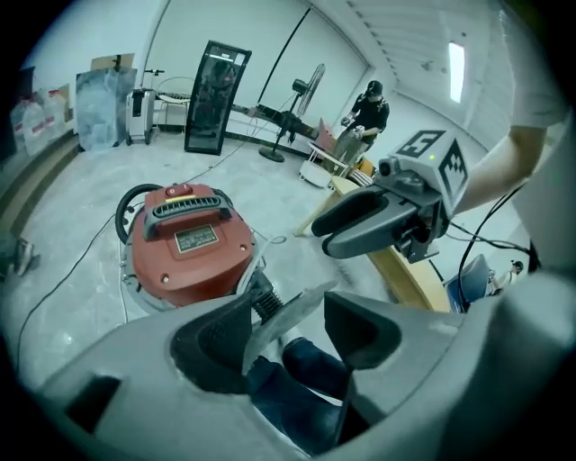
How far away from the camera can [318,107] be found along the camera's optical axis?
221.1 centimetres

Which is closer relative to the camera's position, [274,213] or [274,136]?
[274,213]

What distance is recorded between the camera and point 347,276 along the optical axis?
2.991ft

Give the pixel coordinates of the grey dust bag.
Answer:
(297,309)

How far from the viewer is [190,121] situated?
2.951ft

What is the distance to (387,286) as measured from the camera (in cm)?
101.9

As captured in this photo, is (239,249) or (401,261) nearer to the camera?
(239,249)

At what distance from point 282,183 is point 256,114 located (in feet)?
5.06

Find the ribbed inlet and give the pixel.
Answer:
(262, 305)

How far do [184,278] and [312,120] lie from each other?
330.0 cm

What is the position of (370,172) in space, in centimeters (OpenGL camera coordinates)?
(210.4, 139.6, -303.5)

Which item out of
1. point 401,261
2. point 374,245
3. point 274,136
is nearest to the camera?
point 374,245

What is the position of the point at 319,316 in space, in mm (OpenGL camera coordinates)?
(166, -470, -626)

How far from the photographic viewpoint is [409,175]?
0.386ft

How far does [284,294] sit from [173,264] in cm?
59.5

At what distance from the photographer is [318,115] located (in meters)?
2.36

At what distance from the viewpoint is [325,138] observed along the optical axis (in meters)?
2.18

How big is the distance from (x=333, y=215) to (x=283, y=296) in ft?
1.94

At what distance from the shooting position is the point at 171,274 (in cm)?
13.6
